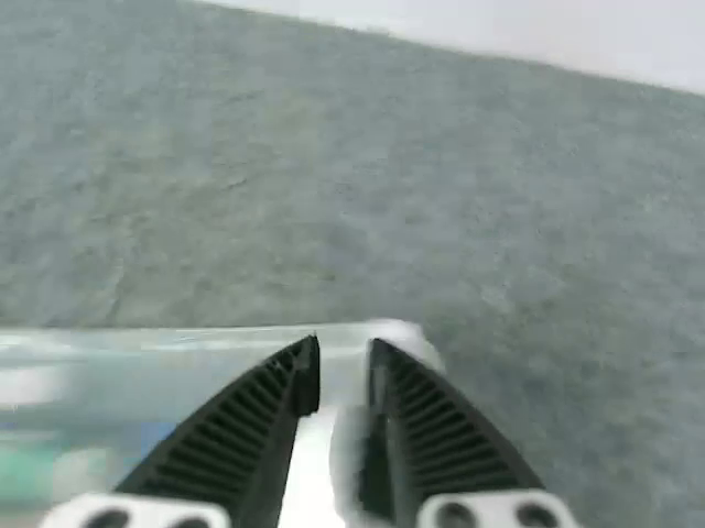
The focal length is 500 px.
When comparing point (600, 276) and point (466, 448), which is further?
point (600, 276)

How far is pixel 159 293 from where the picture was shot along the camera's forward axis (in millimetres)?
277

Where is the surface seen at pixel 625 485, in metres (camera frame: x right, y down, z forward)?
(0.131, 0.110, 0.248)

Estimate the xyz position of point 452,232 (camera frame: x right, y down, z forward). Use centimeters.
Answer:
(5.6, -2.0, 31.1)

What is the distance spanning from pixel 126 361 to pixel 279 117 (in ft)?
0.642

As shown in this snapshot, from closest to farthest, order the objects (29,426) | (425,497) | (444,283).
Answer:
1. (425,497)
2. (29,426)
3. (444,283)

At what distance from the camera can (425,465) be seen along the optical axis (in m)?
0.087

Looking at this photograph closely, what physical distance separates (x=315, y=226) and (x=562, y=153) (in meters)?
0.181

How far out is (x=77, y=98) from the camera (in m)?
0.333

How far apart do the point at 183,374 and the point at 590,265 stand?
24.2 cm

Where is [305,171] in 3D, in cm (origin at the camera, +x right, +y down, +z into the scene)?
(-3.7, -6.2, 32.5)

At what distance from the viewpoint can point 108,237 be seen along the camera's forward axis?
0.291m

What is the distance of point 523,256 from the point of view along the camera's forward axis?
1.007 ft

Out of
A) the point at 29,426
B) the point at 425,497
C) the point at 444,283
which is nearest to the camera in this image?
the point at 425,497

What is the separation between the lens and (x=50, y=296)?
270 mm

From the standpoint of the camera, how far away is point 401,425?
0.320 ft

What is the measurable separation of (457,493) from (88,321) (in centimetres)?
24.5

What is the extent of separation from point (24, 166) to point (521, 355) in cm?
31.8

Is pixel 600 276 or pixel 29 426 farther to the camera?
pixel 600 276

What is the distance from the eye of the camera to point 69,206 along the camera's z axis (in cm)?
29.7

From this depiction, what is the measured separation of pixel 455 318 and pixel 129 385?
0.170 metres

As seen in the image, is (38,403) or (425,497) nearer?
(425,497)

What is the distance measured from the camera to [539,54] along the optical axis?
39.0 centimetres
